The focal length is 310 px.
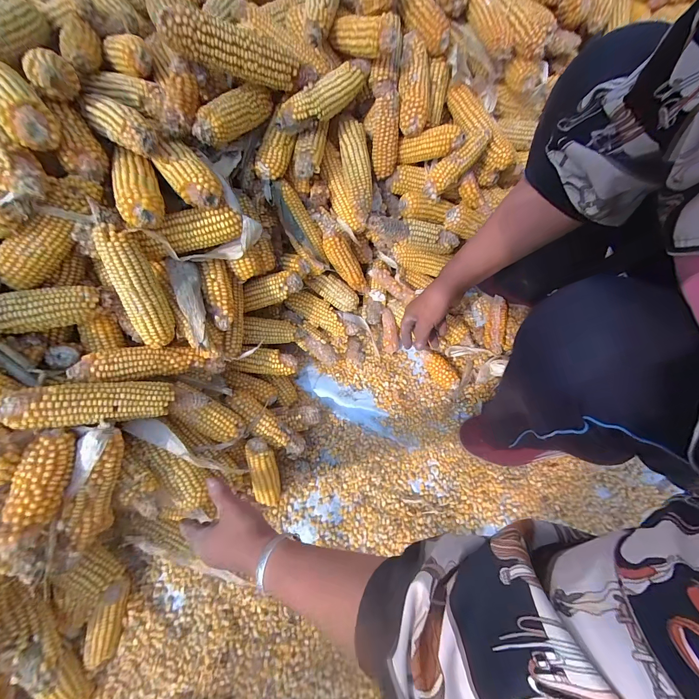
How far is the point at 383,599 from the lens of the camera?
0.764 ft

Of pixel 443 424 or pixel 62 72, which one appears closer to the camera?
pixel 62 72

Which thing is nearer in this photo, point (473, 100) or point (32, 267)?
point (32, 267)

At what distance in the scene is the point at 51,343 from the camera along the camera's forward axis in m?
0.406

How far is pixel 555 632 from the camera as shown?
0.480 ft

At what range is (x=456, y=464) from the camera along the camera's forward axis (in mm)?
605

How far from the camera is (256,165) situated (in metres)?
0.485

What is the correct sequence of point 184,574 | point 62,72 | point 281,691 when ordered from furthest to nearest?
point 184,574, point 281,691, point 62,72

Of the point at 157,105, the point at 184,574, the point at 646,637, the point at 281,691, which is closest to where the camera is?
the point at 646,637

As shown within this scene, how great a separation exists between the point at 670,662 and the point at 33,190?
0.542 metres

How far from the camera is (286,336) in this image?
1.912 feet

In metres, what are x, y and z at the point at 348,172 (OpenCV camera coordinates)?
(-0.001, -0.300, 0.533)

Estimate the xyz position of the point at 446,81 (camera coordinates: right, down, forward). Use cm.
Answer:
(16.7, -46.2, 54.2)

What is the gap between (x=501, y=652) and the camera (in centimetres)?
16.1

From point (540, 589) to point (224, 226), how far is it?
464 millimetres

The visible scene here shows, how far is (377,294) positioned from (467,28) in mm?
495

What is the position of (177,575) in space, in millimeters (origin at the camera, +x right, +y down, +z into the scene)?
(-291, 383, 534)

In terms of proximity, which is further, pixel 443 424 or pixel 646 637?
pixel 443 424

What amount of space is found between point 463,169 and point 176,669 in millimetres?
930

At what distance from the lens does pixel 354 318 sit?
64.2 cm

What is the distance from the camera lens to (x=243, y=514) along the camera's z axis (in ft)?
1.157

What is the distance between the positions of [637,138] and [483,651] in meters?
0.374

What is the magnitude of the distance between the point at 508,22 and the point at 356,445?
2.558 ft
